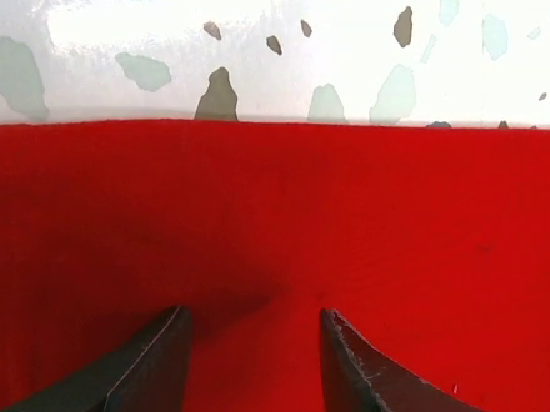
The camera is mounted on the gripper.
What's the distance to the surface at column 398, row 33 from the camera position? 16.6 cm, roughly.
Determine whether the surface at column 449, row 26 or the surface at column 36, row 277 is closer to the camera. That would be the surface at column 36, row 277.
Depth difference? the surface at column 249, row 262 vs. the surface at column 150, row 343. 4.5 cm, approximately.
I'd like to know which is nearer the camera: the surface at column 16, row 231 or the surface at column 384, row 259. Should be the surface at column 16, row 231.
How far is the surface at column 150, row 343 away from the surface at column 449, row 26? 14.7 cm
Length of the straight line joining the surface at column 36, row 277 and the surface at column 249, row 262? About 6.0 cm.
